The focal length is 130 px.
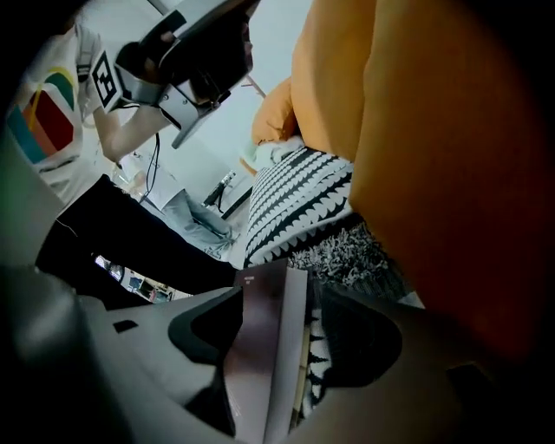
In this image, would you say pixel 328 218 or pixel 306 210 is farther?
pixel 306 210

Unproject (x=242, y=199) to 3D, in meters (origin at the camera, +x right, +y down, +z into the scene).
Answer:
(-0.509, -0.326, 1.802)

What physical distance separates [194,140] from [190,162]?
0.291m

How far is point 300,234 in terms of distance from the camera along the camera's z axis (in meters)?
0.229

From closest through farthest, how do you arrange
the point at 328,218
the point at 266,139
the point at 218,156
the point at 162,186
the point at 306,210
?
the point at 328,218 < the point at 306,210 < the point at 266,139 < the point at 162,186 < the point at 218,156

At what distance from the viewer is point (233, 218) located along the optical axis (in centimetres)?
168.5

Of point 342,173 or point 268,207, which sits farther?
point 268,207

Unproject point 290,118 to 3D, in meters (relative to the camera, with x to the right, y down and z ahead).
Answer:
(0.046, -0.374, 0.398)

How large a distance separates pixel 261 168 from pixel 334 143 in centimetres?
53.0

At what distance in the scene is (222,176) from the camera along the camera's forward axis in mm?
1653

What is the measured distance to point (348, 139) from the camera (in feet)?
0.774

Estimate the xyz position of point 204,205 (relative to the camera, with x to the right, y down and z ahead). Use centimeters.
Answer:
(-109.1, -24.9, 176.8)

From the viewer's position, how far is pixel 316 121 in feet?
0.954

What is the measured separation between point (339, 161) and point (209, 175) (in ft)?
5.856

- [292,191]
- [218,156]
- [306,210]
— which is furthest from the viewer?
[218,156]

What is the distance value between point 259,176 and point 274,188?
1.021 ft

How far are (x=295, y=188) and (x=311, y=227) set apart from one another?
0.160 metres

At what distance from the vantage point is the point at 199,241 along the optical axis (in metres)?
1.154

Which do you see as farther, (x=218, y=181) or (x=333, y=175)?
(x=218, y=181)

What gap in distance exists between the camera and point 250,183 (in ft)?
5.611

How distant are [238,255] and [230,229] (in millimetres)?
300

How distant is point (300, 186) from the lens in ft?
1.096

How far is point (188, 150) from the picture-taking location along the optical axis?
4.496ft
